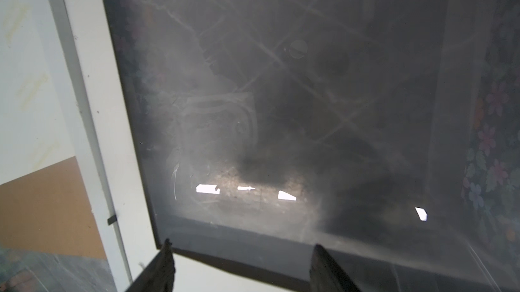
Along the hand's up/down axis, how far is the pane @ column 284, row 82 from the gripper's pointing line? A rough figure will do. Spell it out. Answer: six centimetres up
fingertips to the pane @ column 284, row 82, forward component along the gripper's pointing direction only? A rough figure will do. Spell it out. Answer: three centimetres
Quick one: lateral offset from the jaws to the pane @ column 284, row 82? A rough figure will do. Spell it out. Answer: two centimetres to the right
